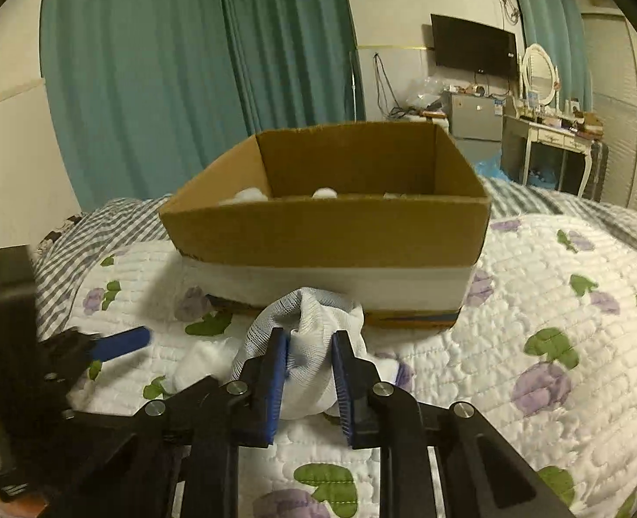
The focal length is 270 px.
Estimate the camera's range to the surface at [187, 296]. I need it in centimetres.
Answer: 24.7 cm.
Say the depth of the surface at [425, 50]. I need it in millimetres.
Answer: 1342 mm.
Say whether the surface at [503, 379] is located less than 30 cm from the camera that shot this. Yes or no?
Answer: Yes.
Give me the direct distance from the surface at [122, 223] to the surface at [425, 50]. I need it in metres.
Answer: 2.010 m.
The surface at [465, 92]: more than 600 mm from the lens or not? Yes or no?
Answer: Yes.
